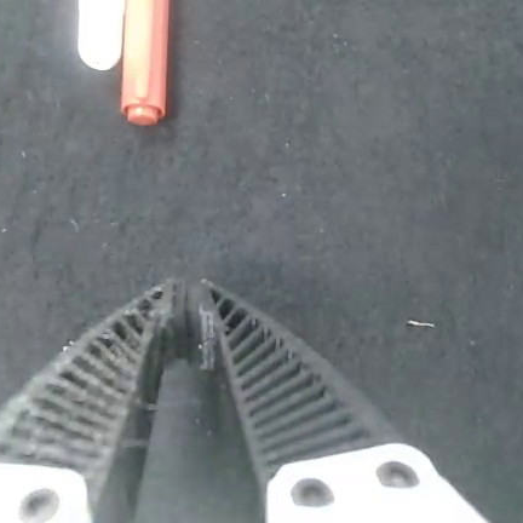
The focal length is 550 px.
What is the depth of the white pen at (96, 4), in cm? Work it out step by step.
Actual size ≈ 1.3 cm
Edge pixels: (77, 3), (123, 6)
Size in pixels = sqrt((123 - 77)^2 + (6 - 3)^2) = 46 px
Distance = focal length * actual size / size in pixels = 550 * 1.3 / 46 = 15.5 cm
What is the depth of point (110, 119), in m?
0.150
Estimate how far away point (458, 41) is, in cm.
16.8
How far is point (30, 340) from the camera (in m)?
0.139
